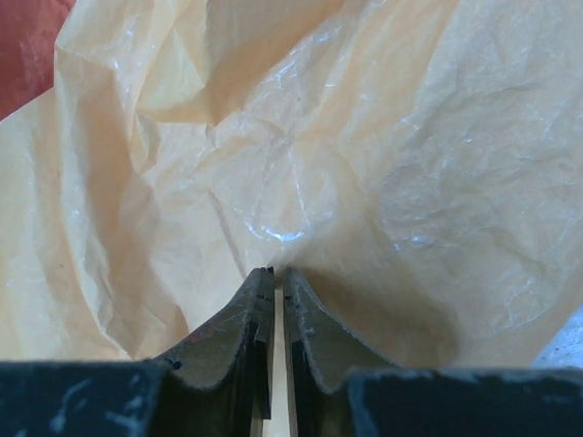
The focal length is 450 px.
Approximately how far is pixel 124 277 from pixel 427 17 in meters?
0.135

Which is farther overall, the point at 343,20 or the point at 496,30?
the point at 343,20

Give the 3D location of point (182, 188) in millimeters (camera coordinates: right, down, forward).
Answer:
(-39, -11, 160)

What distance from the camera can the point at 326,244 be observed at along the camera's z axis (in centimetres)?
13.7

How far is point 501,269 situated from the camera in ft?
0.392

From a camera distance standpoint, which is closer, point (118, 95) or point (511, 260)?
point (511, 260)

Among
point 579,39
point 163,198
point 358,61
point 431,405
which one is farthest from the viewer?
point 163,198

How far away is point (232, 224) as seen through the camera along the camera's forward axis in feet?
0.503

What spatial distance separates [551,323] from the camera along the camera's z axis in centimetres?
12.1

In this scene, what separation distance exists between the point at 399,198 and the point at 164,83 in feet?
0.287

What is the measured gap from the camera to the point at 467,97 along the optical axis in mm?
112

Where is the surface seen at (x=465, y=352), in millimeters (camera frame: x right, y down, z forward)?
(49, 38, 126)

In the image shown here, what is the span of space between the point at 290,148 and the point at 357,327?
5.9cm

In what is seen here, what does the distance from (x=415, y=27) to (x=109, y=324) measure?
5.78 inches

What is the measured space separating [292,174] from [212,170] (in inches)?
1.18

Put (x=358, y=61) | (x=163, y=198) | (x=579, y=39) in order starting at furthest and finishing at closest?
(x=163, y=198) > (x=358, y=61) > (x=579, y=39)

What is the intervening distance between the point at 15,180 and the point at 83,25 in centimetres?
7.4

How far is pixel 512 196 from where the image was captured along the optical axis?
0.115 meters

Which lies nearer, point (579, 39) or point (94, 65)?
point (579, 39)

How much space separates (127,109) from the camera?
0.165 m

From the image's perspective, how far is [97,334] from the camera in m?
0.181

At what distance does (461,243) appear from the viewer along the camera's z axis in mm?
122

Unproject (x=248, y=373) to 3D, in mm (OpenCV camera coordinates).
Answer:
(-7, 24, 71)
